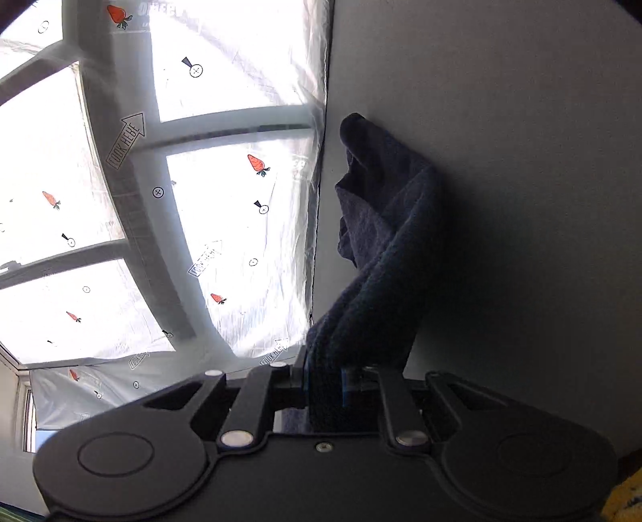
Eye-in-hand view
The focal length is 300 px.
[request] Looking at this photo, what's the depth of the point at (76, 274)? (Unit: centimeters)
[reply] 66.5
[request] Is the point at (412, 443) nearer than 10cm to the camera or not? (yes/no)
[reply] yes
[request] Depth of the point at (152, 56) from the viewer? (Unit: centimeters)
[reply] 37.5
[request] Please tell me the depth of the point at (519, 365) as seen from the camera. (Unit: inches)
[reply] 8.4
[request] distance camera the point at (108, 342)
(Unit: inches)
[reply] 35.7
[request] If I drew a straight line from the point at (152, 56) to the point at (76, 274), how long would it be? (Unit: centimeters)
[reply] 65.9
